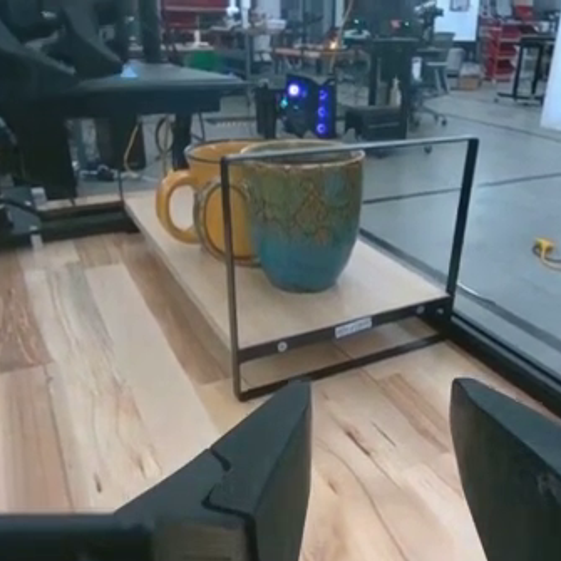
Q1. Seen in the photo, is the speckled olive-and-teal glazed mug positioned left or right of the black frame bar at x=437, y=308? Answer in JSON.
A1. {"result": "left"}

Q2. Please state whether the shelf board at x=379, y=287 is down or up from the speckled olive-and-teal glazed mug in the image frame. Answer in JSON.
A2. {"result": "down"}

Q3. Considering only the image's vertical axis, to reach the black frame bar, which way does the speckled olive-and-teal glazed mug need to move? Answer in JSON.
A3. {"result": "down"}

